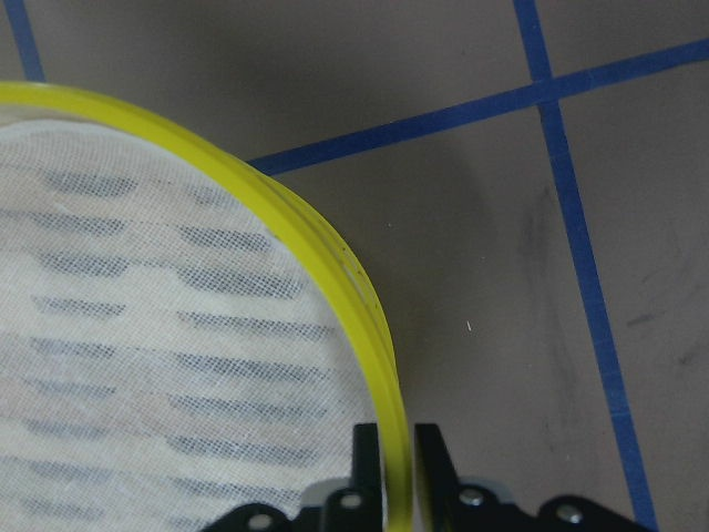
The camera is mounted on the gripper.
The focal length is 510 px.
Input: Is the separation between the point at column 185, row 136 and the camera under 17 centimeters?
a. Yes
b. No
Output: a
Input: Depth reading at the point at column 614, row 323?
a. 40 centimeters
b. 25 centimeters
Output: b
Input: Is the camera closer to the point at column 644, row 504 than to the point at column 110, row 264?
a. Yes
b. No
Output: b
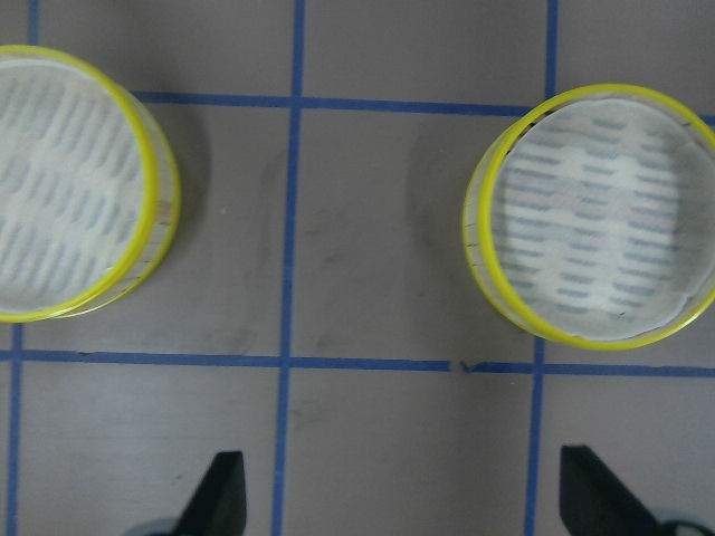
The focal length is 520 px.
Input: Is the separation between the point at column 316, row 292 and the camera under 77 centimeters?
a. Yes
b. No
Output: a
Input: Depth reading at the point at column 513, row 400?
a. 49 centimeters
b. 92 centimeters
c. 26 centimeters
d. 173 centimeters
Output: a
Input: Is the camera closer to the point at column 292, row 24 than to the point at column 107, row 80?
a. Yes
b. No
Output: b
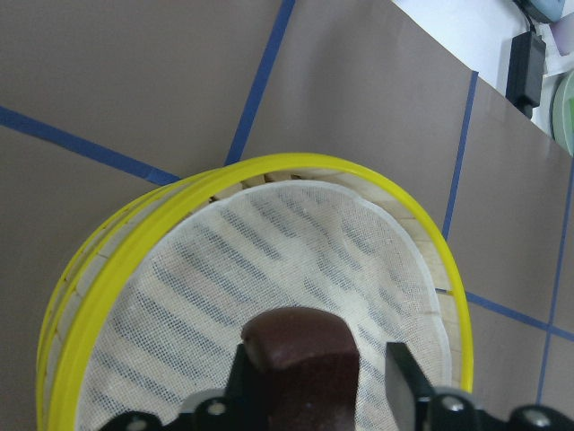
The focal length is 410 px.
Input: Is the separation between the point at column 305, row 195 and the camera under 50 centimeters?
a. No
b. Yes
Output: b
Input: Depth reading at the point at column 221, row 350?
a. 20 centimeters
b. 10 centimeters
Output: a
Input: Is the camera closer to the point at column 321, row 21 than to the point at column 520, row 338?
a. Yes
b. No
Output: a
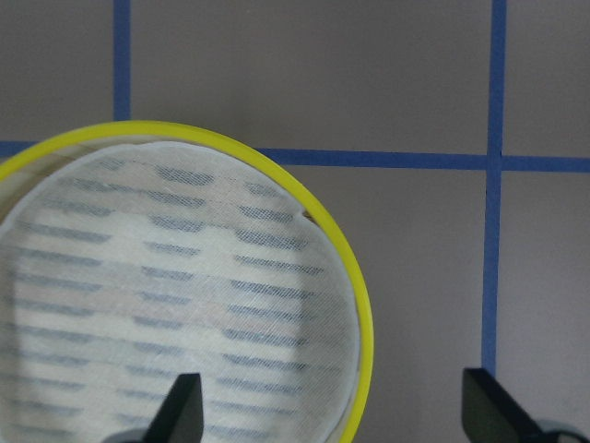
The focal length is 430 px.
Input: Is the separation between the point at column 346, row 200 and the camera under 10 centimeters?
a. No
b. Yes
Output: a
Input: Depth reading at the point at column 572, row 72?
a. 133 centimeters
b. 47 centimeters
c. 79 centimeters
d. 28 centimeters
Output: d
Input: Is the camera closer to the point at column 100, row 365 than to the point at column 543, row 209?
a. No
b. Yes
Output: b
